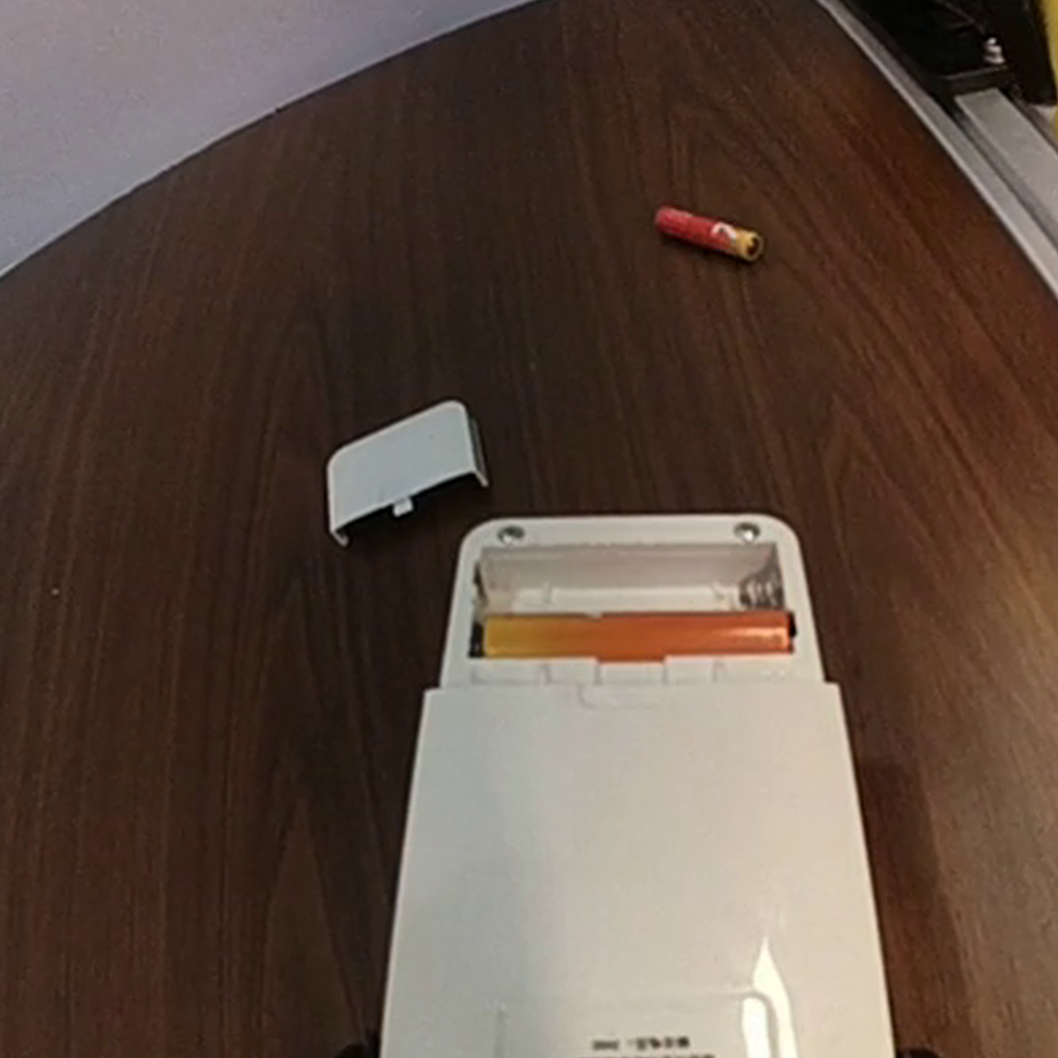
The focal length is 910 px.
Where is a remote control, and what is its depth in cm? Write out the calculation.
Location: (634, 926)
Endpoints: (399, 882), (869, 882)
Size in the image = 869 - 399 = 470 px
Physical size ≈ 5.3 cm
Distance = focal length * physical size / size in the image = 910 * 5.3 / 470 = 10.3 cm
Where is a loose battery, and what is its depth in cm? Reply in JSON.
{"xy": [707, 234], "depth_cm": 31.0}
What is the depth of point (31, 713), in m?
0.312
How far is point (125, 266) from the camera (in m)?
0.459
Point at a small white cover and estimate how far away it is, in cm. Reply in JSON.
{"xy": [407, 466], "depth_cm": 29.2}
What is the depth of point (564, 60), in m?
0.418
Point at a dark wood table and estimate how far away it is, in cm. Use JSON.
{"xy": [93, 764], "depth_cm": 28.9}
